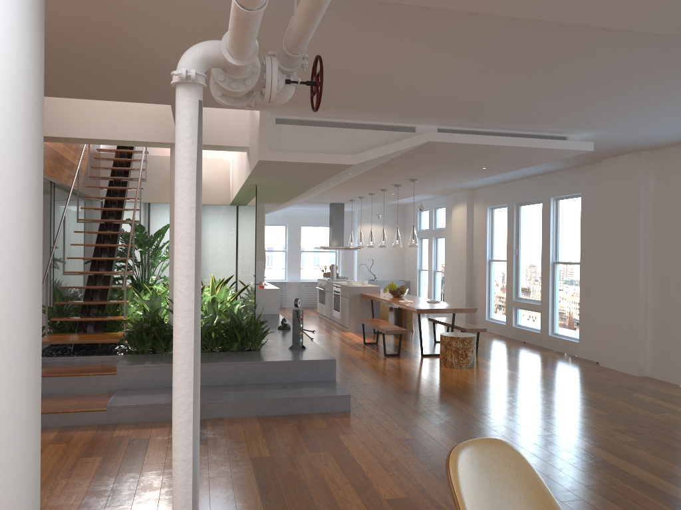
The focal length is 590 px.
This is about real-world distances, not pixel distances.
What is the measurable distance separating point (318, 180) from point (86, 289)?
3.05 m

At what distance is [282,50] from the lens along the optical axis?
2805mm

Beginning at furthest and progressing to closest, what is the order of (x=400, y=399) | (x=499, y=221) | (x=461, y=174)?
(x=499, y=221)
(x=461, y=174)
(x=400, y=399)

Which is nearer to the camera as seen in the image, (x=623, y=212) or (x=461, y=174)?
(x=623, y=212)

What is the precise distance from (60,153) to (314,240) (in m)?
8.93

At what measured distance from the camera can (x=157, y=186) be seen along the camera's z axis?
33.6ft

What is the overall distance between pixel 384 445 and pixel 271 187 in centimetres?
403

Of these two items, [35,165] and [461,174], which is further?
[461,174]

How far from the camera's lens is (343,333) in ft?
34.4

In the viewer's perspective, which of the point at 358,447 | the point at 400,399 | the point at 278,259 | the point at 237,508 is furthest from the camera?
the point at 278,259

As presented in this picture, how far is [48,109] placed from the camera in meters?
5.88

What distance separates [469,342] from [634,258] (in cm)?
222

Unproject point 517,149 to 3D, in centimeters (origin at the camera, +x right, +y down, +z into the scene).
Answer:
(180, -108, 600)

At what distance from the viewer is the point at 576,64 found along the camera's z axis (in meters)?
3.88

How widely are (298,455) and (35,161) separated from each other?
283cm

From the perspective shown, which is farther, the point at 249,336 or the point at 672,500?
the point at 249,336

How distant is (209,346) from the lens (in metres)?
6.24

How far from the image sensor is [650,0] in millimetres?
2706

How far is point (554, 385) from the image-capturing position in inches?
258

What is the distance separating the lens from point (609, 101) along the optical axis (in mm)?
4785

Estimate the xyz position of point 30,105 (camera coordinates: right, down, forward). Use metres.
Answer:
(-1.11, -0.53, 2.10)

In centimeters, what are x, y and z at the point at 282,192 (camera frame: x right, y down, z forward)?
(-80, -86, 819)

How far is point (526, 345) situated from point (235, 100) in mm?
7719
